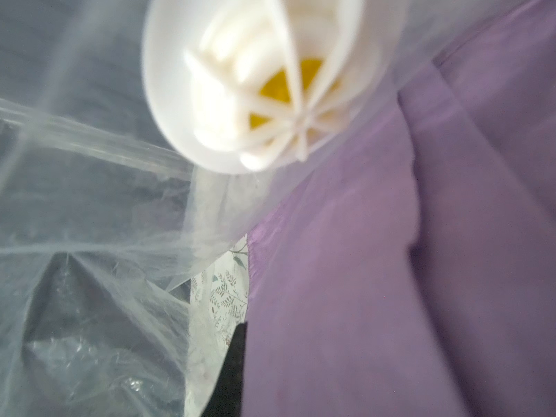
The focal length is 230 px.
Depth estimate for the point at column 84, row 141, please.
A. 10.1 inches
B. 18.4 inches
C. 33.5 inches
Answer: B.
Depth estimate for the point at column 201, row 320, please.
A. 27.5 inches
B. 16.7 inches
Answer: B.
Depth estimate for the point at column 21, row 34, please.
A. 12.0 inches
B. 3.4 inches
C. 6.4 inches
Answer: A.
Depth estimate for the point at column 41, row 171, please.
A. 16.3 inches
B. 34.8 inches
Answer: A.
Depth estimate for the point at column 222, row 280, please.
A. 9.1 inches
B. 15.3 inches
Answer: B.
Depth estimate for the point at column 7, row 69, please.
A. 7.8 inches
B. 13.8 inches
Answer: B.
